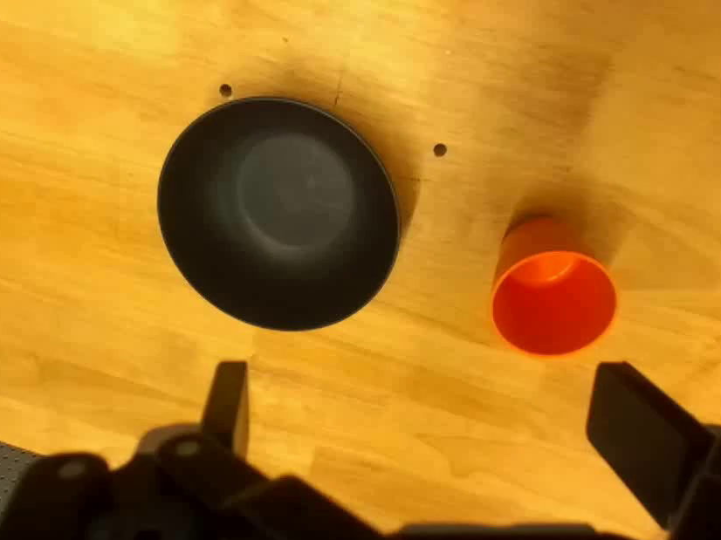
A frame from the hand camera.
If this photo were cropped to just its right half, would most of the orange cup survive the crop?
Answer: yes
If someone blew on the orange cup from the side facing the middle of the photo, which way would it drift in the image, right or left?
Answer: right
